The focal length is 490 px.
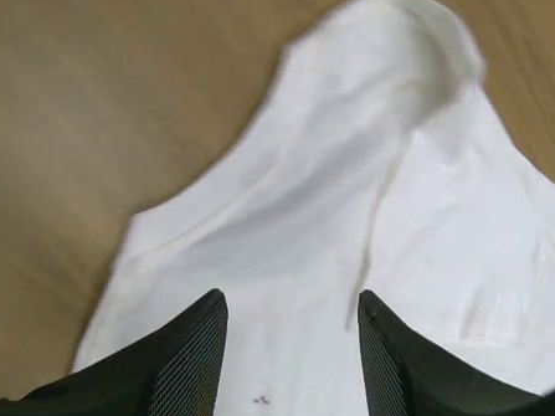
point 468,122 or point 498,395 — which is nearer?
point 498,395

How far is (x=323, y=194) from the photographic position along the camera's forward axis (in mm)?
321

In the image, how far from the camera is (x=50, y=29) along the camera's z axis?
252 mm

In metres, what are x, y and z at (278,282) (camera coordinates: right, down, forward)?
(0.001, 0.048, 0.309)

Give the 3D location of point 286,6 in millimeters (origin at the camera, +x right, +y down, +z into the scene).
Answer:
(6, -124, 309)

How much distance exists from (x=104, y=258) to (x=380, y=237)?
182 mm

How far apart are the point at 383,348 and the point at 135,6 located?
23.9 cm

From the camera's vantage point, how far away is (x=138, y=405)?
75 mm

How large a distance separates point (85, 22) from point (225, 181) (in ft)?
0.356

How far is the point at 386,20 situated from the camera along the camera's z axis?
334 mm

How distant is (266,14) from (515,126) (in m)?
0.239

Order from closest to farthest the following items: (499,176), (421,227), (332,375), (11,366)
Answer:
(11,366), (332,375), (421,227), (499,176)

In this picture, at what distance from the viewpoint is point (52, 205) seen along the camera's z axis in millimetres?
253

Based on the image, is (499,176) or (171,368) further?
(499,176)

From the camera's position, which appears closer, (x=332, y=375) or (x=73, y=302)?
(x=73, y=302)

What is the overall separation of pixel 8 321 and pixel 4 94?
0.360 ft

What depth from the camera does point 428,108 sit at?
0.359 metres

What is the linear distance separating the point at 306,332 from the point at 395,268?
0.083 meters

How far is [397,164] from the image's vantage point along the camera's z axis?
0.347 meters

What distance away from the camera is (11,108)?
245 millimetres

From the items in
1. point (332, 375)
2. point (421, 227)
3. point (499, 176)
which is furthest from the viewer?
point (499, 176)

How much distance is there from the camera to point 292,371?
314 millimetres

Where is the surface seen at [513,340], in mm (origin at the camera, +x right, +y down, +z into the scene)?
(210, 118, 411)
